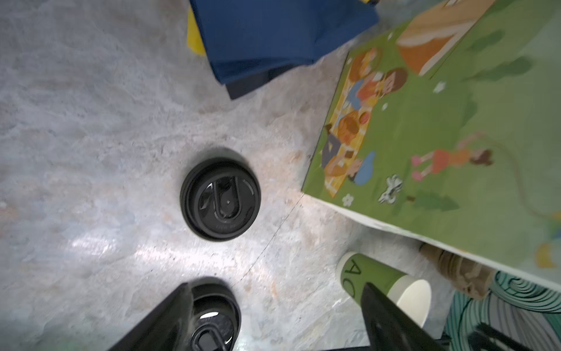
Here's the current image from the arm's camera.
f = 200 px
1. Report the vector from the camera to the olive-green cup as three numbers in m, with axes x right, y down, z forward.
(0.129, 0.129, 0.304)
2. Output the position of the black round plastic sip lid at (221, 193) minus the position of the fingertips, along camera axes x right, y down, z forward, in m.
(-0.058, -0.038, 0.115)
